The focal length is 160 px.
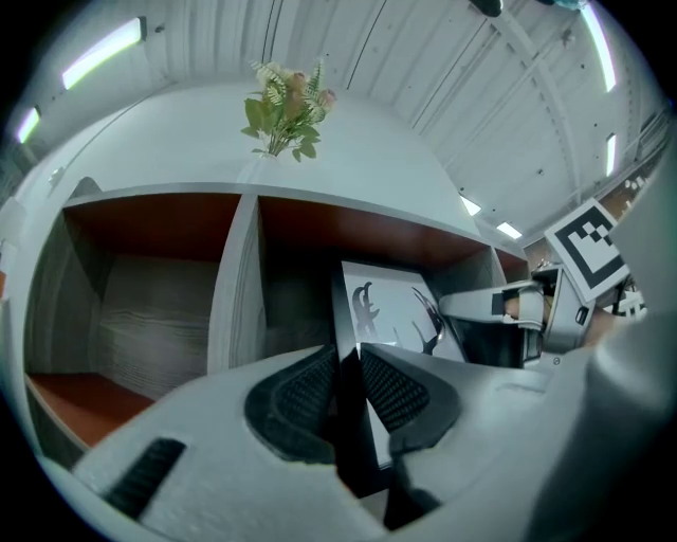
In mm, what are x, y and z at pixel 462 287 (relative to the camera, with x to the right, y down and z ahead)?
(200, 31, 229)

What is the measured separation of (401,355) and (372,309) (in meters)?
0.057

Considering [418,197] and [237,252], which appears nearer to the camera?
[237,252]

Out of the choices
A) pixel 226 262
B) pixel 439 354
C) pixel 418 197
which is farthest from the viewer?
pixel 418 197

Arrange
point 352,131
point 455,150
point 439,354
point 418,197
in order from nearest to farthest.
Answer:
point 439,354 → point 418,197 → point 352,131 → point 455,150

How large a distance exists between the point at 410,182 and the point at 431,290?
388 mm

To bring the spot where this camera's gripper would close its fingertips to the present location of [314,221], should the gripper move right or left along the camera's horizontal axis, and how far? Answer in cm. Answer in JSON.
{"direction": "left", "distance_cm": 3.2}

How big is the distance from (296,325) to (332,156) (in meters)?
0.397

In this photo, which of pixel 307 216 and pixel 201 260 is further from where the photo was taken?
pixel 201 260

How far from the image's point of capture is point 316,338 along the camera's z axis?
19.4 centimetres

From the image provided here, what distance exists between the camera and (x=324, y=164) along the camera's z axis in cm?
33.3

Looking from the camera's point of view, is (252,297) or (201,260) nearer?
(252,297)

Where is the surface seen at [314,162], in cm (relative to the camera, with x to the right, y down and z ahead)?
(-6.4, -24.5, 32.6)

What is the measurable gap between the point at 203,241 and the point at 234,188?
9.0 centimetres

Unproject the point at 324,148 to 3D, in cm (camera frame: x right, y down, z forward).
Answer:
(-4.9, -31.8, 36.3)

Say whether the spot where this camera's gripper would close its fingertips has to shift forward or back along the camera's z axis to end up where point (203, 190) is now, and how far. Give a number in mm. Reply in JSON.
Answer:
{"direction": "back", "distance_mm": 24}

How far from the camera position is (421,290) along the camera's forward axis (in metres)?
0.173

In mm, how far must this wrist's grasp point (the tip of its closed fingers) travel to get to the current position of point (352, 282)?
57

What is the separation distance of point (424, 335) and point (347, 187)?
0.307m

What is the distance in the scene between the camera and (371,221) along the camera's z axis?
0.136m

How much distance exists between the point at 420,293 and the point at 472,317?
6.1cm

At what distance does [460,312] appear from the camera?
0.428ft

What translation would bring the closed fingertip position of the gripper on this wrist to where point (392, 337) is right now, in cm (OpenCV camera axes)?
(3.7, 0.8, 2.3)

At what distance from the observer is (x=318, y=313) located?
0.680ft

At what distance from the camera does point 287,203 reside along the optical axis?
10.9cm

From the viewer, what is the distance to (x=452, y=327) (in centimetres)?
15.5

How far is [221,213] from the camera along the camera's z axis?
0.351ft
